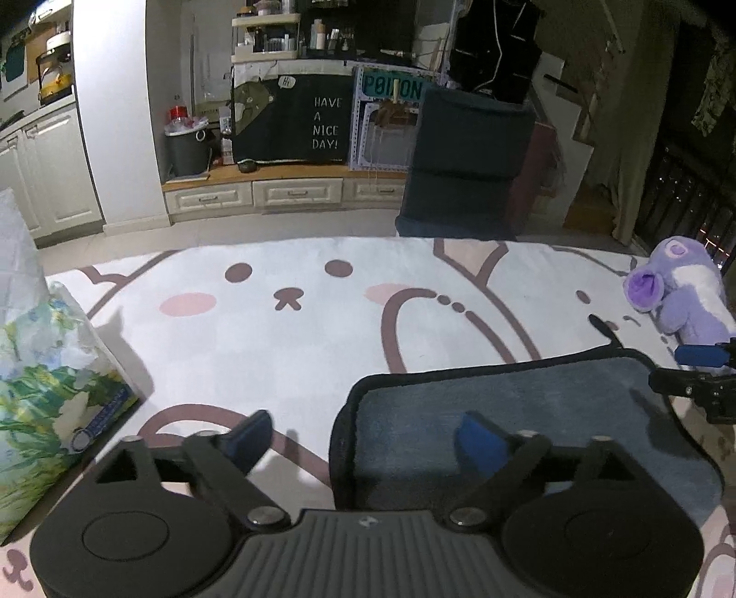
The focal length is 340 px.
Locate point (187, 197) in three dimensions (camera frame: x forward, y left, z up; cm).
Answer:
(157.3, 97.1, 75.0)

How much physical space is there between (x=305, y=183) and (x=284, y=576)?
1858 millimetres

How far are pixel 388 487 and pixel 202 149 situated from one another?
75.40 inches

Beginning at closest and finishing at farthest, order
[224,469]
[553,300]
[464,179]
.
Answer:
[224,469] → [553,300] → [464,179]

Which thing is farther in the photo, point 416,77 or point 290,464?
point 416,77

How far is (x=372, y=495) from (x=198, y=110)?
222.1 centimetres

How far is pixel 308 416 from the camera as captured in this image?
0.666 ft

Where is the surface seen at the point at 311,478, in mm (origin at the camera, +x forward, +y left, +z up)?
(177, 30, -78)

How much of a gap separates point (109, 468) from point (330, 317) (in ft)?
0.654

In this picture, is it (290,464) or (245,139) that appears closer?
(290,464)

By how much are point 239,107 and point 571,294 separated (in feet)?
5.731

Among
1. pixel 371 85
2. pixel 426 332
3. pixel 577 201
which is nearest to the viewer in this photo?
pixel 426 332

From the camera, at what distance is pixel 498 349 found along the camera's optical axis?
0.256m

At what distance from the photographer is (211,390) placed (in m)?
0.206

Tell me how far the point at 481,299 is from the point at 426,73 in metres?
1.684

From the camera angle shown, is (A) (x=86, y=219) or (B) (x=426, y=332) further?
(A) (x=86, y=219)

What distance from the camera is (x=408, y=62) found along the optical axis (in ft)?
4.826

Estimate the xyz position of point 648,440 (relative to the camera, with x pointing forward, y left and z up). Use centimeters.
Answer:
(19.4, -22.3, -8.3)

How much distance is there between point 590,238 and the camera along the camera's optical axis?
215.8cm

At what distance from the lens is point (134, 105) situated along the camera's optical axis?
43.04 inches

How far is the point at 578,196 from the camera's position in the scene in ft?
7.043

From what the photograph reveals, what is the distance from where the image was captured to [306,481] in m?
0.175

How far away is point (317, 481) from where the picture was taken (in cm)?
17.7
